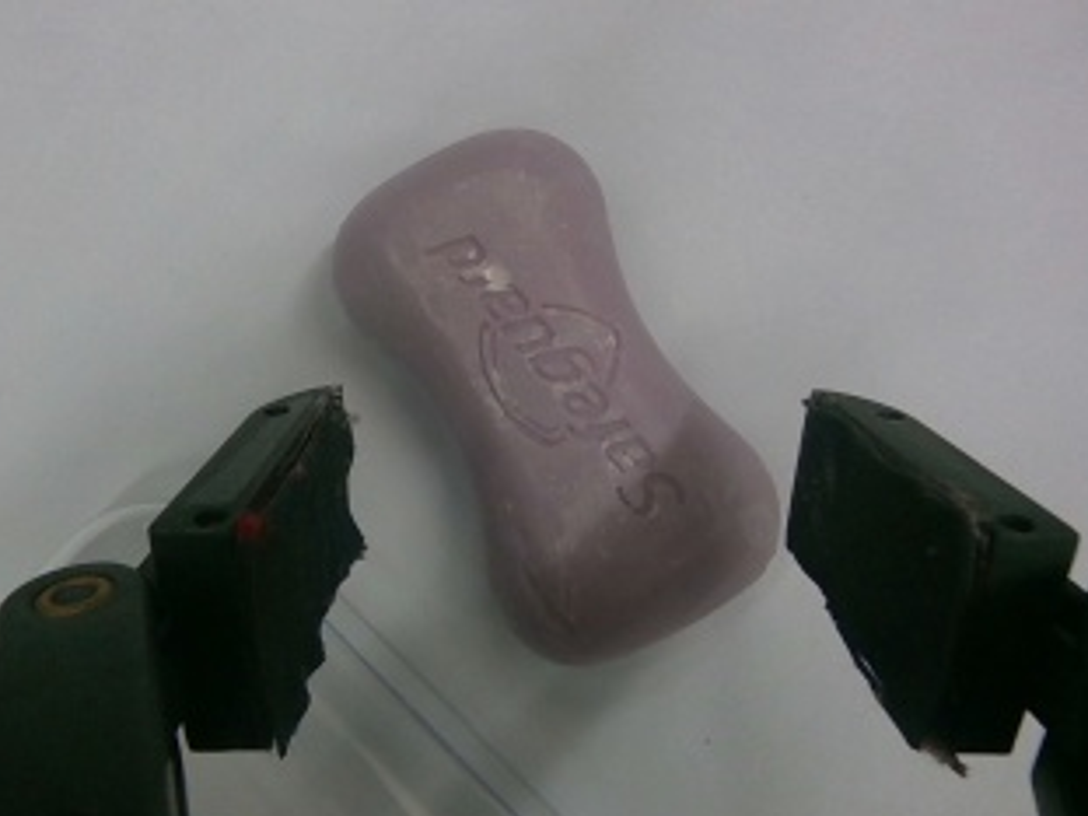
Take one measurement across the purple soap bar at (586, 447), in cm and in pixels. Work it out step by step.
True size ~ 8.9 cm
Edges: (434, 159), (681, 626)
Apparent size = sqrt((681 - 434)**2 + (626 - 159)**2) = 528 px
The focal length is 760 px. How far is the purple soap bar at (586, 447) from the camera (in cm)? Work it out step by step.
Depth = focal length * true size / apparent size = 760 * 8.9 / 528 = 12.8 cm
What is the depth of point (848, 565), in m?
0.089
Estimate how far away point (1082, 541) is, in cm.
14.6
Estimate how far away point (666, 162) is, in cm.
16.0
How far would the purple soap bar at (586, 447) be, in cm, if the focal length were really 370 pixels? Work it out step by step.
Depth = focal length * true size / apparent size = 370 * 8.9 / 528 = 6.2 cm
